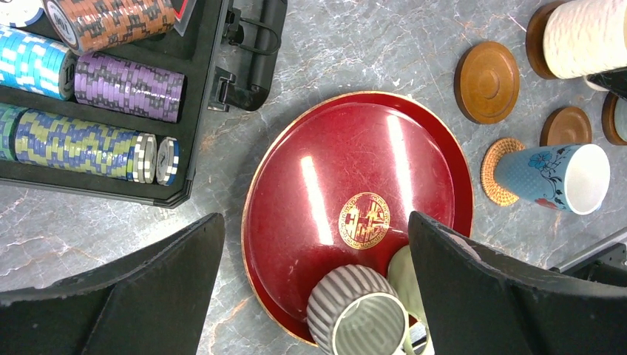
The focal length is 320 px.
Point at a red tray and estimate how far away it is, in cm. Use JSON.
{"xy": [362, 164], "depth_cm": 38.1}
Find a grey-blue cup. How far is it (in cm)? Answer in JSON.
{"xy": [556, 175], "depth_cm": 36.1}
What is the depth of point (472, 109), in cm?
42.3
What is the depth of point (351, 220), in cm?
38.3
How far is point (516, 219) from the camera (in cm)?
49.3
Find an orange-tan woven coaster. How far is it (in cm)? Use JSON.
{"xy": [506, 146], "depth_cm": 46.0}
